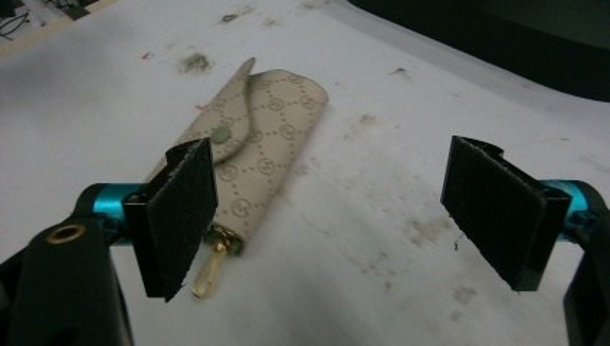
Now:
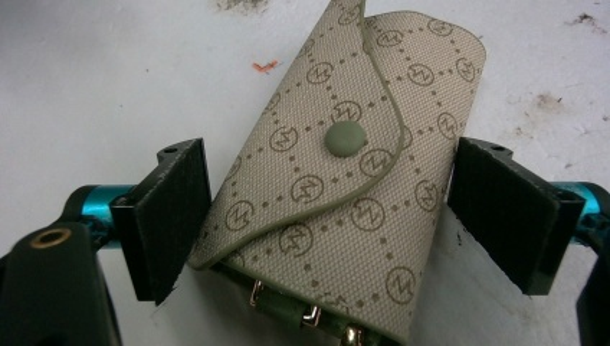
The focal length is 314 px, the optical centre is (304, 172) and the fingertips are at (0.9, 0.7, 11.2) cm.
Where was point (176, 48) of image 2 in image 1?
[149, 98]
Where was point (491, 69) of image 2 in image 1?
[339, 102]
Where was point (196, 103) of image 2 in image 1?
[158, 130]
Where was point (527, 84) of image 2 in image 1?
[357, 109]
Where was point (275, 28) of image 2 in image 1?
[213, 83]
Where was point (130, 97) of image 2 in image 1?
[117, 129]
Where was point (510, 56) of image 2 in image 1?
[352, 94]
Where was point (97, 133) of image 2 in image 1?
[94, 151]
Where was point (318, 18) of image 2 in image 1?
[231, 77]
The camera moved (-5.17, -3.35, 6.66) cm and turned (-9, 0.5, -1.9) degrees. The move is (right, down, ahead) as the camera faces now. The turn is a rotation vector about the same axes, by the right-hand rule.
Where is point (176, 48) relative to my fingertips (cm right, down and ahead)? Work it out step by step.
Same point in image 1: (149, 98)
Lens distortion: small
Without the rotation = (149, 98) rotated by (9, -0.5, 1.9) degrees = (141, 37)
Disparity in x = 141 - 176 = -35 px
Pixels from centre = 141 - 304 = -163 px
Depth = (focal length * move right - pixels from centre * move ahead) / disparity = (314 * (-5.17) - (-163) * 6.66) / (-35) = (-1623.38 - (-1085.58)) / (-35) = -537.8 / (-35) = 15.4 cm
Right of the camera = (x - centre x) * depth / focal length = (176 - 304) * 15.4 / 314 = -6.3 cm
Down from the camera = (y - centre y) * depth / focal length = (48 - 172) * 15.4 / 314 = -6.1 cm
From the fingertips = (right, down, depth) - fingertips = (-6.3, -6.1, 15.4) - (0.9, 0.7, 11.2) = (-7.2, -6.8, 4.2) cm
Between the fingers? no
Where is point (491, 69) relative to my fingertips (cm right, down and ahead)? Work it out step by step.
Same point in image 1: (339, 102)
Lens distortion: small
Without the rotation = (339, 102) rotated by (9, -0.5, 1.9) degrees = (341, 49)
Disparity in x = 341 - 491 = -150 px
Pixels from centre = 341 - 304 = 37 px
Depth = (focal length * move right - pixels from centre * move ahead) / disparity = (314 * (-5.17) - 37 * 6.66) / (-150) = (-1623.38 - 246.42) / (-150) = -1869.8 / (-150) = 12.5 cm
Right of the camera = (x - centre x) * depth / focal length = (491 - 304) * 12.5 / 314 = 7.4 cm
Down from the camera = (y - centre y) * depth / focal length = (69 - 172) * 12.5 / 314 = -4.1 cm
From the fingertips = (right, down, depth) - fingertips = (7.4, -4.1, 12.5) - (0.9, 0.7, 11.2) = (6.5, -4.8, 1.3) cm
Between the fingers? no
